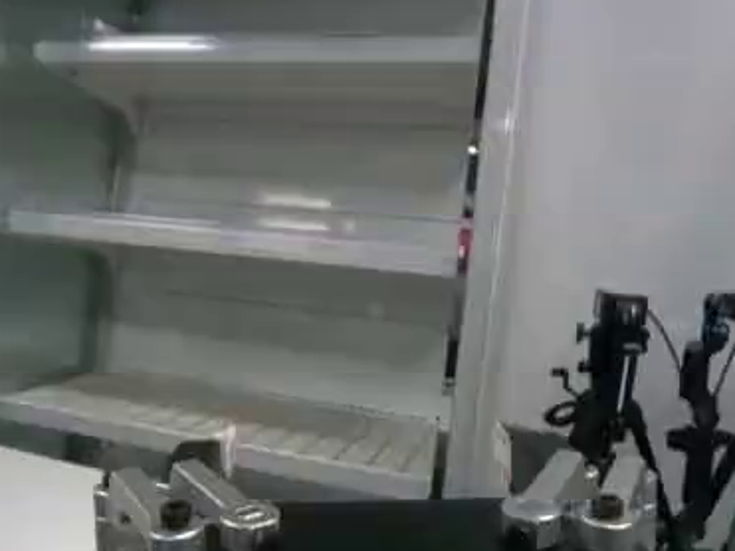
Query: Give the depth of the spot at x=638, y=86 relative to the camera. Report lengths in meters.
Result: 1.465 meters
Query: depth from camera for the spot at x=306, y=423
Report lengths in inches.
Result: 51.9 inches
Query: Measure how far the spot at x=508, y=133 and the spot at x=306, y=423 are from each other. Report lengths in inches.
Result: 28.3 inches
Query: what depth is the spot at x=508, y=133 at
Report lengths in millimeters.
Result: 1360 millimeters
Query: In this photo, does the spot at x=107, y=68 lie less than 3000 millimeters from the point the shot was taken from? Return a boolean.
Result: true
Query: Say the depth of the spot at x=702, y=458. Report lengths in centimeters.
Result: 103.1 centimeters
